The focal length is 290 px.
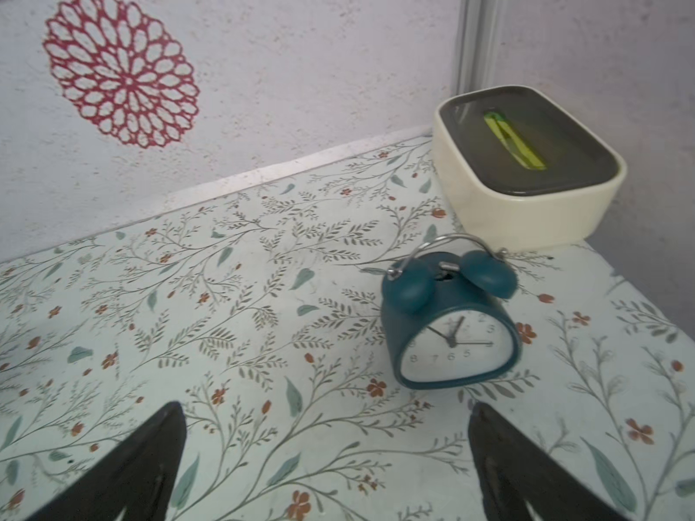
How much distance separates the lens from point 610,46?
0.891 feet

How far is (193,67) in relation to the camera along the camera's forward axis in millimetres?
377

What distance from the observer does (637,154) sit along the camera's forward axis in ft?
0.905

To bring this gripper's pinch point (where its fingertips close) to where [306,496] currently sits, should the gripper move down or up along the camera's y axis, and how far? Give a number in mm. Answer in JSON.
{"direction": "down", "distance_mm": 104}

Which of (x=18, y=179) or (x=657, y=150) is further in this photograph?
(x=18, y=179)

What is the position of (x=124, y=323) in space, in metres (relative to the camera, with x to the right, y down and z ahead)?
(-0.261, 0.068, 0.323)

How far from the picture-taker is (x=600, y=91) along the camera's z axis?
0.290 meters

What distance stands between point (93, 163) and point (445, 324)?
536mm

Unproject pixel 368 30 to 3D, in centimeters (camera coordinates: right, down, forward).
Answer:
(2.8, -29.9, 40.3)

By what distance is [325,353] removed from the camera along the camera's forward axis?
0.267 metres

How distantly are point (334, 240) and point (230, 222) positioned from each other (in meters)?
0.165

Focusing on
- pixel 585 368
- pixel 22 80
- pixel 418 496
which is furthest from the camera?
pixel 22 80

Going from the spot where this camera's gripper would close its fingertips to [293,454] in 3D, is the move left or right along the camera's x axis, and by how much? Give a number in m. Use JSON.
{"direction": "left", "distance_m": 0.035}

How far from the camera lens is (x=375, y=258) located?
33.0 centimetres

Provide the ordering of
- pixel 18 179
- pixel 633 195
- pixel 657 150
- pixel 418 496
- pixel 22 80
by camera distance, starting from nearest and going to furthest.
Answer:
pixel 418 496 < pixel 657 150 < pixel 633 195 < pixel 22 80 < pixel 18 179

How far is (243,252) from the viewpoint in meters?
0.367

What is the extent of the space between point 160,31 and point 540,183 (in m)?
0.457

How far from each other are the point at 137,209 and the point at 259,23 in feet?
1.120

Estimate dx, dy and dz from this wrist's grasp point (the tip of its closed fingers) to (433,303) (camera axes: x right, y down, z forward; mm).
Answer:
(61, -23, 96)

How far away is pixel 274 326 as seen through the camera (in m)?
0.293

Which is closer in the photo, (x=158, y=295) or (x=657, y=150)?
(x=657, y=150)

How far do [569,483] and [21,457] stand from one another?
0.403 m

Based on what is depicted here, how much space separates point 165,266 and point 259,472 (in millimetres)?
277

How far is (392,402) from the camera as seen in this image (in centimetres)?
23.5

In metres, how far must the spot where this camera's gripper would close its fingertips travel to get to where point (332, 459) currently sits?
0.147

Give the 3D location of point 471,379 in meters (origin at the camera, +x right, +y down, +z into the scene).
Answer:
(0.090, 0.081, 0.221)

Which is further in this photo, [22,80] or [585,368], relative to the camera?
[22,80]
